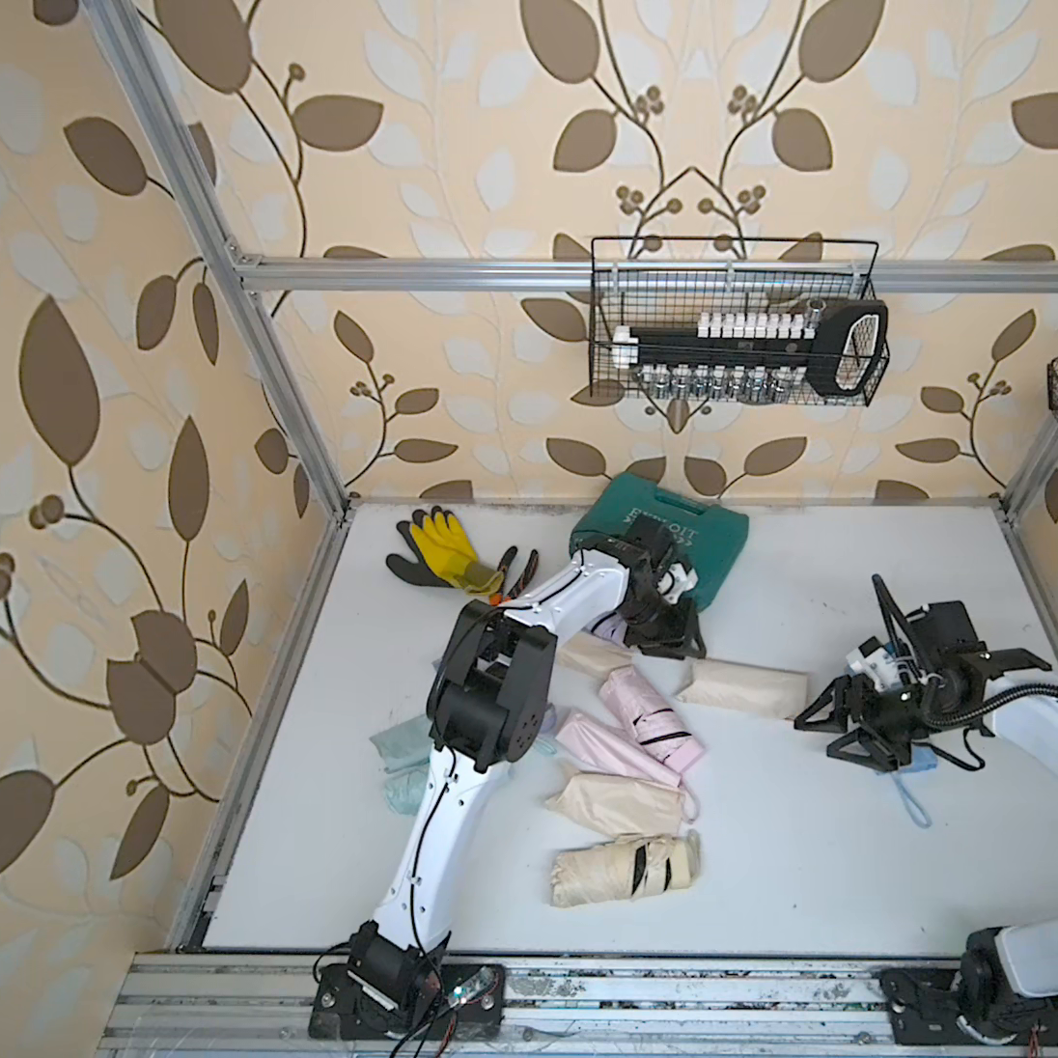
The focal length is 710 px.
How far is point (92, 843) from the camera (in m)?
0.719
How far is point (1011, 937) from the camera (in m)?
0.645
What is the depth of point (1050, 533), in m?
1.201
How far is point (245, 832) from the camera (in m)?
0.887
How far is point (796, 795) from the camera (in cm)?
91.1
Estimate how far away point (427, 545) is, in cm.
113.4
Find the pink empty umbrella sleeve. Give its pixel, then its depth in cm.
(594, 748), 90.7 cm
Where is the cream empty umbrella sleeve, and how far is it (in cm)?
(623, 799), 88.2 cm
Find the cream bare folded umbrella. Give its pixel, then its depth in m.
(627, 865), 0.809 m
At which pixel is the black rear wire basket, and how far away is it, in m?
(701, 320), 0.823 m
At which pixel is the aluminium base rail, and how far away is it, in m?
(194, 1001), 0.771 m
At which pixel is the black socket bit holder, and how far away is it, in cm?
(844, 347), 85.3 cm
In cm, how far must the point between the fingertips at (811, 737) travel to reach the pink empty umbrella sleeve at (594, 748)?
27.1
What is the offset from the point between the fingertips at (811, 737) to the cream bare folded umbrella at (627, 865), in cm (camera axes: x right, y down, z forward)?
-22.2, 13.3, -5.1
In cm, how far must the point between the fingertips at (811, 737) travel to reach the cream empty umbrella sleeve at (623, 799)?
24.3
